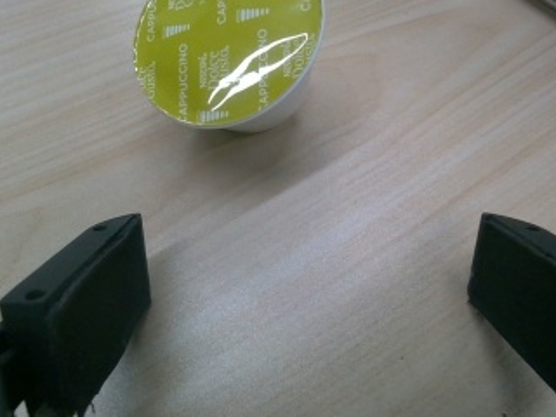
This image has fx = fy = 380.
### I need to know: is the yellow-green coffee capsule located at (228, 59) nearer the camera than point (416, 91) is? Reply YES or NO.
YES

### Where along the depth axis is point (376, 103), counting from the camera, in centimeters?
About 13.8 cm from the camera.

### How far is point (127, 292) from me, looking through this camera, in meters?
About 0.080 m.

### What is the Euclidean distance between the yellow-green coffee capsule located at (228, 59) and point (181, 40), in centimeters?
Approximately 1.5 cm.

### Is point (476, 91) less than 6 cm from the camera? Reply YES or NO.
NO

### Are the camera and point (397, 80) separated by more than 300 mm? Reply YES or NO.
NO

